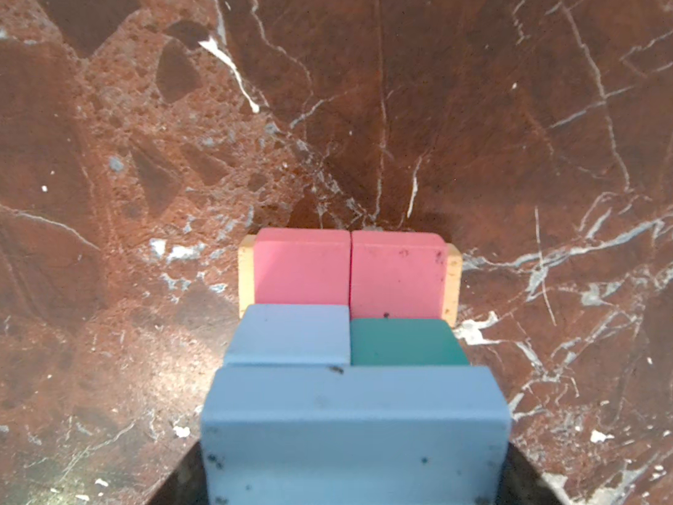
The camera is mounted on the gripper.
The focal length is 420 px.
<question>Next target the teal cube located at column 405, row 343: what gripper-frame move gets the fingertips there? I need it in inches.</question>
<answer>0.6 to the right, 0.4 up, 0.9 forward</answer>
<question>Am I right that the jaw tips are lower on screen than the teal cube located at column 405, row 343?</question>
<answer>yes</answer>
